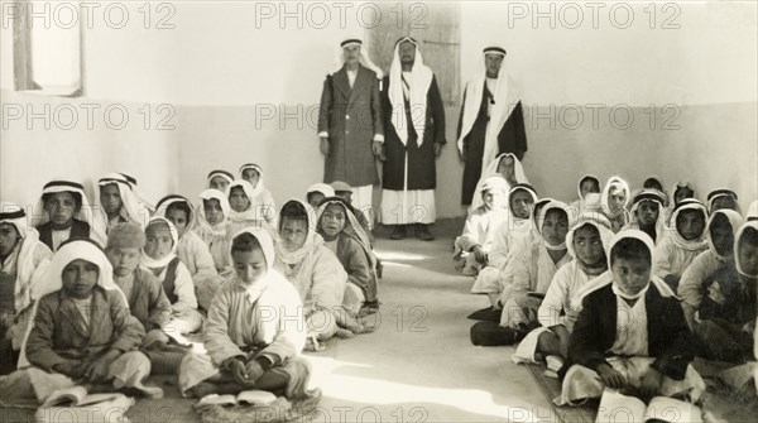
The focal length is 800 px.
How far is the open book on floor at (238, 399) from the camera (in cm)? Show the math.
Endpoints: (200, 398), (277, 398)
Actual size ≈ 32.5 cm
Size in the image = 277 − 200 = 77 px
Distance from the camera = focal length × actual size / size in the image = 800 × 32.5 / 77 = 337.7 cm
